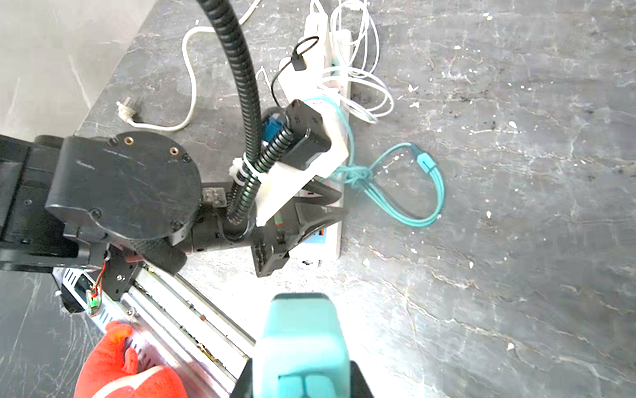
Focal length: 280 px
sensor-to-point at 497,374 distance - 27.1 centimetres
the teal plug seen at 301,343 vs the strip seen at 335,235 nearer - the teal plug
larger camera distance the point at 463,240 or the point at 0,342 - the point at 0,342
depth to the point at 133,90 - 54.4 centimetres
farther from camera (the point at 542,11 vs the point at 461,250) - the point at 542,11
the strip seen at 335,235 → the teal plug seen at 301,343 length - 25.2 centimetres
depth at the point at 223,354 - 34.4 centimetres
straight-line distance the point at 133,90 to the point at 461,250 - 63.3 centimetres
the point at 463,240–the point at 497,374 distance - 12.7 centimetres
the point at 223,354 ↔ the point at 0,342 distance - 45.9 centimetres
